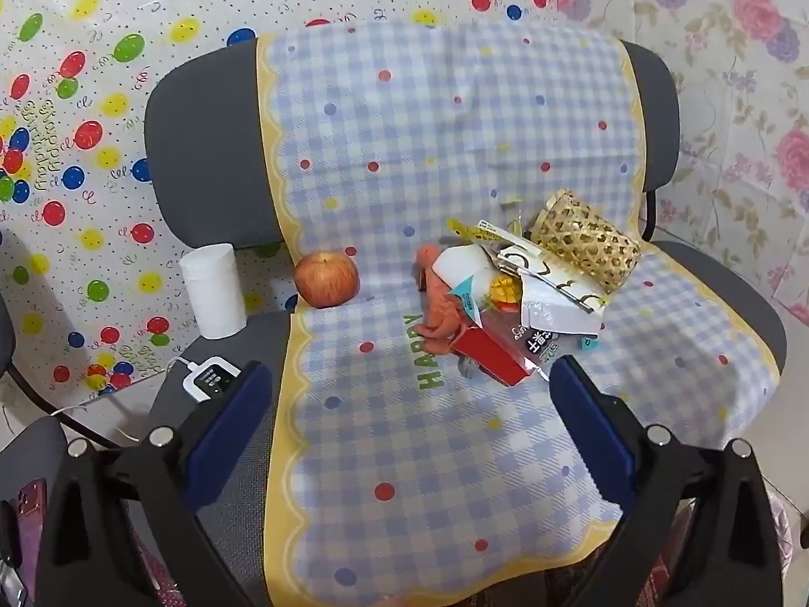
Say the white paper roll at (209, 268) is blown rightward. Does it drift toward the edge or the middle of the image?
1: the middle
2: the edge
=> 1
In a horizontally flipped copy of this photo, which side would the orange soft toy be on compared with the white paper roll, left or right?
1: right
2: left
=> 2
